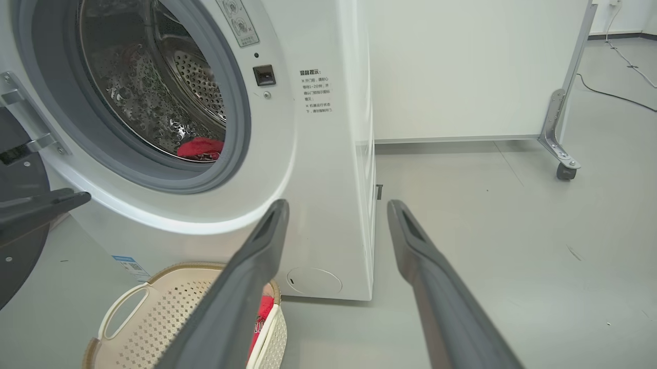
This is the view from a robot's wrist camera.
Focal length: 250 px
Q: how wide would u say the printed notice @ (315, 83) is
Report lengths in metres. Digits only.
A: 0.029
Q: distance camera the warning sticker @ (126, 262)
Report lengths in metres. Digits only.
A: 0.541
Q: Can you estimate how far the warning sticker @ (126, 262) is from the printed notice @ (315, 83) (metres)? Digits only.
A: 0.576
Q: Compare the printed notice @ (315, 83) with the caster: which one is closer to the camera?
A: printed notice
